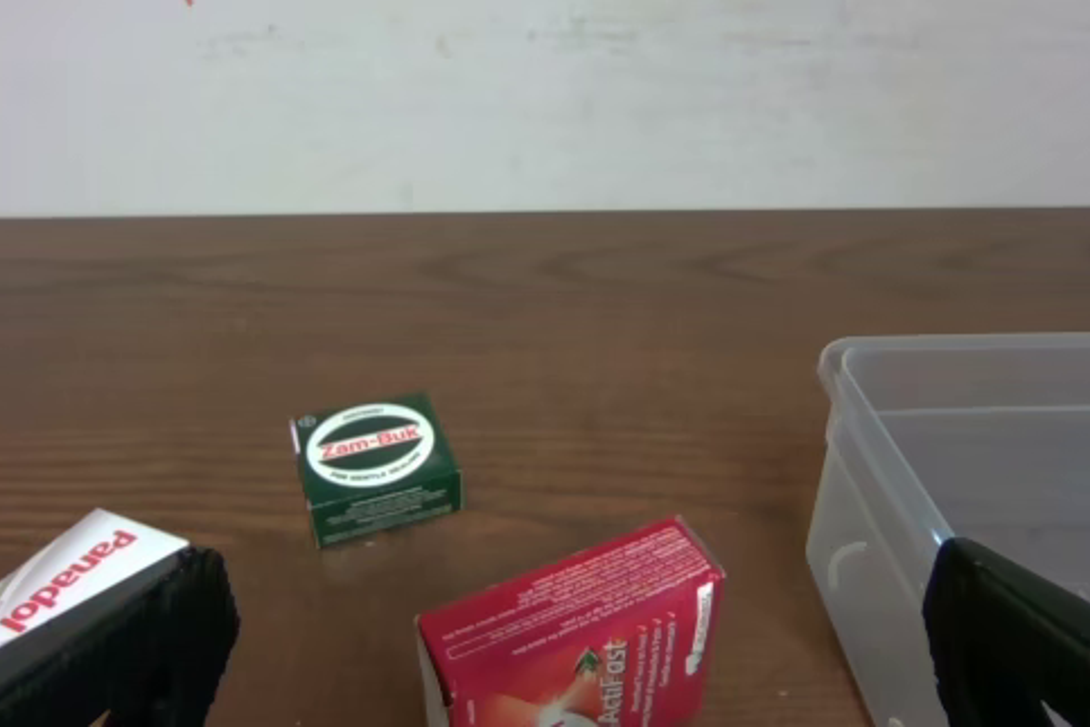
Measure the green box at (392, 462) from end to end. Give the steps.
Actual size ~ 6.2 cm
Edge pixels: (303, 484), (448, 449)
Size in the image = sqrt((448 - 303)**2 + (484 - 449)**2) = 149 px
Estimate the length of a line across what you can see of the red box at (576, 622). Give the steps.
Actual size ~ 8.8 cm
Edge pixels: (418, 622), (714, 622)
Size in the image = 714 - 418 = 296 px
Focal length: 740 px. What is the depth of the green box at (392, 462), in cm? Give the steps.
Distance from the camera = focal length * actual size / size in the image = 740 * 6.2 / 149 = 30.8 cm
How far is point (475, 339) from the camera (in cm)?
44.9
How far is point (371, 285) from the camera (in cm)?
50.2
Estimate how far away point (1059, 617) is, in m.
0.07
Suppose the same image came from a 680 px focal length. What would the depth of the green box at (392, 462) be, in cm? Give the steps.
Distance from the camera = focal length * actual size / size in the image = 680 * 6.2 / 149 = 28.3 cm
